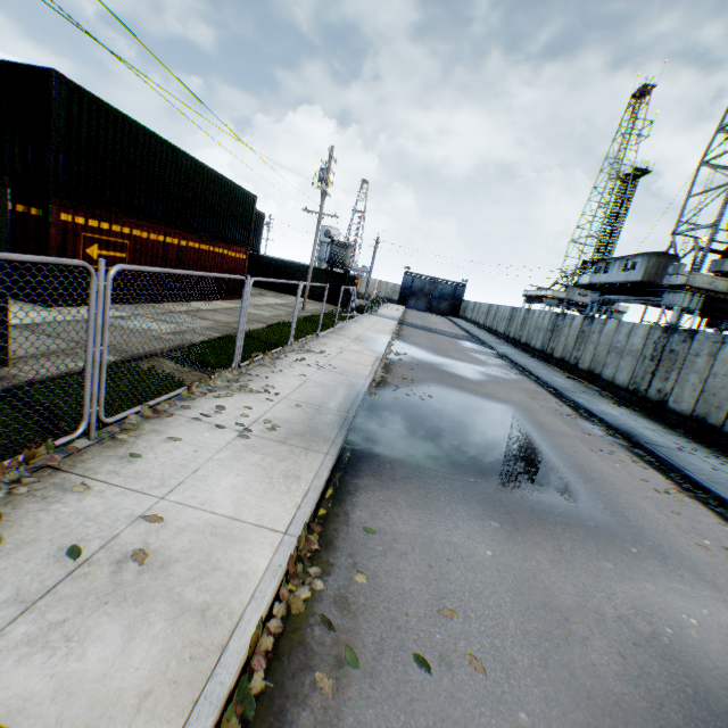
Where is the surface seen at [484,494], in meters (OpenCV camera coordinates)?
(1.90, 2.06, 5.75)

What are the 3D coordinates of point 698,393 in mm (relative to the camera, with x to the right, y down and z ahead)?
(11116, 962, 12078)

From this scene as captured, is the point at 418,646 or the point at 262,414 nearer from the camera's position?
the point at 418,646

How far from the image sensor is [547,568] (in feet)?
14.3

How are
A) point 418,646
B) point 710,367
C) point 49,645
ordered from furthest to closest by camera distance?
point 710,367
point 418,646
point 49,645

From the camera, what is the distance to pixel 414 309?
65125 mm

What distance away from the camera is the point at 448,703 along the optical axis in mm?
2646

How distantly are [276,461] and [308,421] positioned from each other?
1.59m

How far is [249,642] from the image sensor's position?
2.60m

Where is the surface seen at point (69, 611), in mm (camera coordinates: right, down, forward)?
(-2026, 1705, 2508)

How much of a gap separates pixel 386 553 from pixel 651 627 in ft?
9.29

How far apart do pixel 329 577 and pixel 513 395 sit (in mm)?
11471

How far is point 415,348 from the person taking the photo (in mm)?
19438

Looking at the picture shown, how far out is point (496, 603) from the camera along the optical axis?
3652 millimetres

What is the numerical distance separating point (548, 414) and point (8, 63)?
57.9 ft

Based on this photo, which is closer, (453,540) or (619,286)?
(453,540)

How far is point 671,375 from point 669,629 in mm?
12826

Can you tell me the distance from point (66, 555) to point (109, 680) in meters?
1.19

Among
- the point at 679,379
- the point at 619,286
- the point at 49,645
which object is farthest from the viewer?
the point at 619,286

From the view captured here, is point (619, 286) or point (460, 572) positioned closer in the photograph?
point (460, 572)

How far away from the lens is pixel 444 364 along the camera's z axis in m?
16.5

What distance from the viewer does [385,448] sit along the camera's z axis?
659 centimetres

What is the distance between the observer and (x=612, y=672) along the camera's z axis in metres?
3.18
